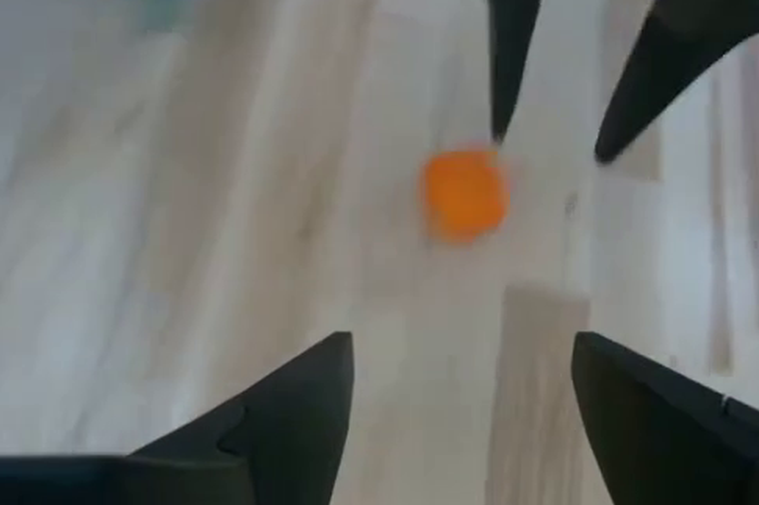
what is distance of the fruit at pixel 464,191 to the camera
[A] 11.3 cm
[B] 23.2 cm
B
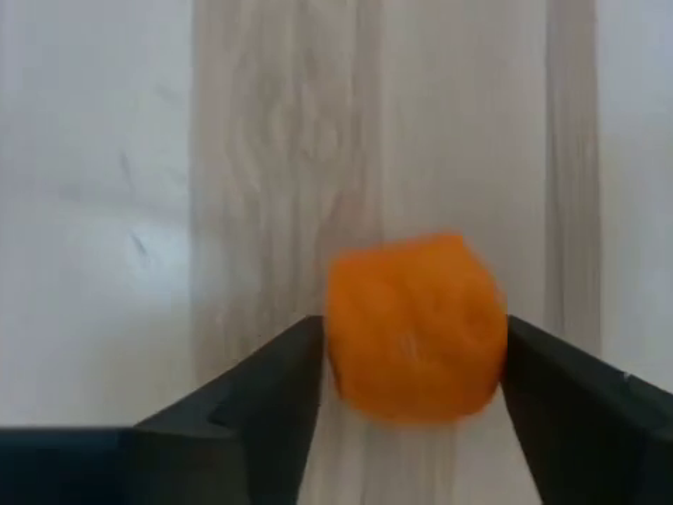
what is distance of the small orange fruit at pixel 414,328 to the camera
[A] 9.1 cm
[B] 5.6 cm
A
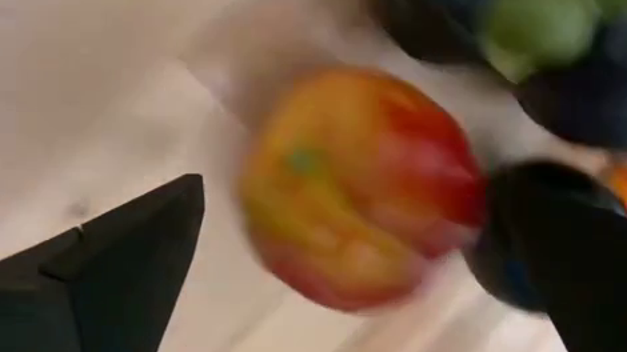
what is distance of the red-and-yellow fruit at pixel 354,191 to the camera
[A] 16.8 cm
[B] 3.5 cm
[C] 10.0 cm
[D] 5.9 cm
C
